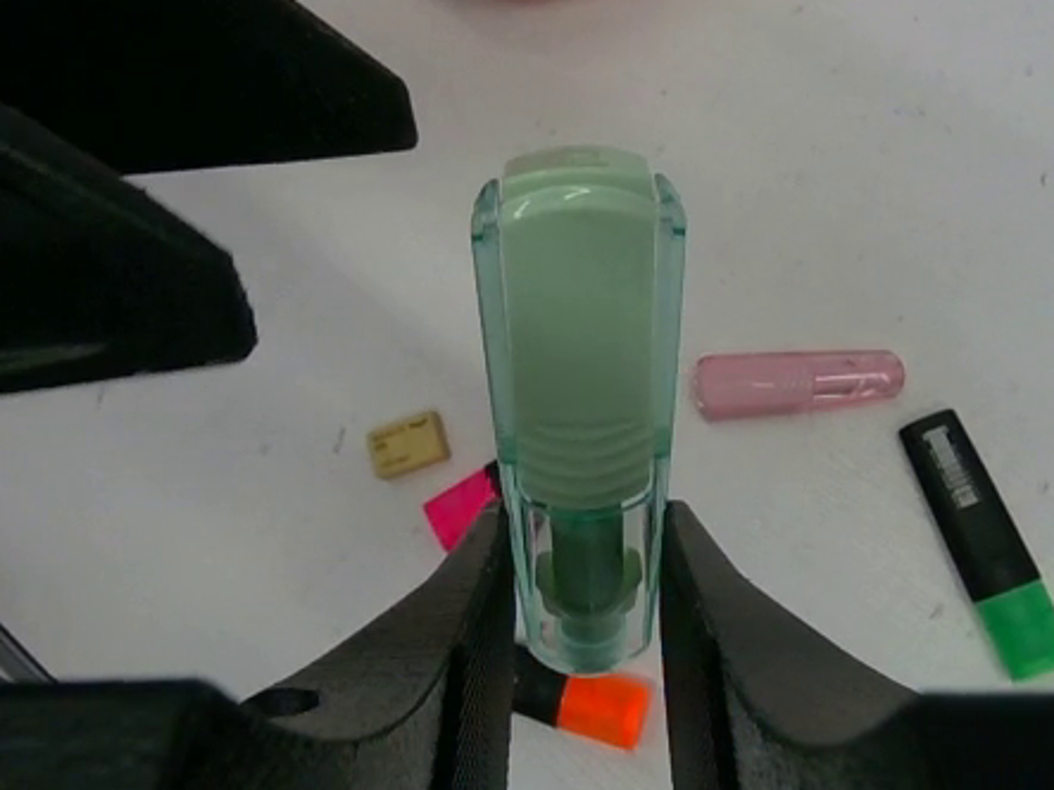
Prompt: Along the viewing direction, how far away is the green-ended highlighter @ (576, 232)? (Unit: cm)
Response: Looks like 11.4 cm.

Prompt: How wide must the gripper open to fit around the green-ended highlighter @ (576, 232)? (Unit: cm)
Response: I'd put it at 2.5 cm.

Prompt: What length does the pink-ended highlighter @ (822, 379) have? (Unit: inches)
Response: I'd guess 3.3 in.

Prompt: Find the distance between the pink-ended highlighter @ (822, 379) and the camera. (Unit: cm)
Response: It's roughly 38.5 cm from the lens.

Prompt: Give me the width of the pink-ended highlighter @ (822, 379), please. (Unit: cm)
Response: Approximately 2.4 cm.

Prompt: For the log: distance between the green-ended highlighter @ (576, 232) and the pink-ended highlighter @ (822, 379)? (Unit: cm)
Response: That's roughly 28.8 cm.

